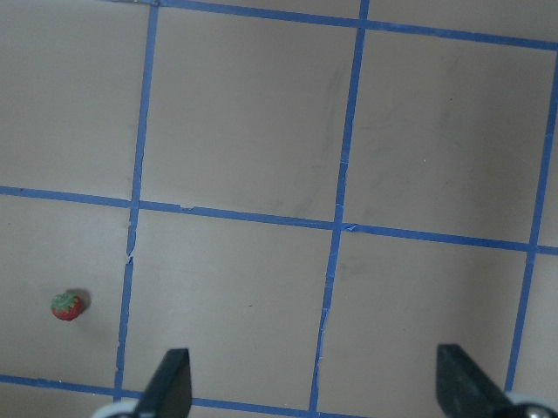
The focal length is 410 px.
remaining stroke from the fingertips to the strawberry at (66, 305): 297 millimetres
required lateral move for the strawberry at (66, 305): Left
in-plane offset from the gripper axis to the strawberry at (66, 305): 262 millimetres to the left / 84 millimetres down
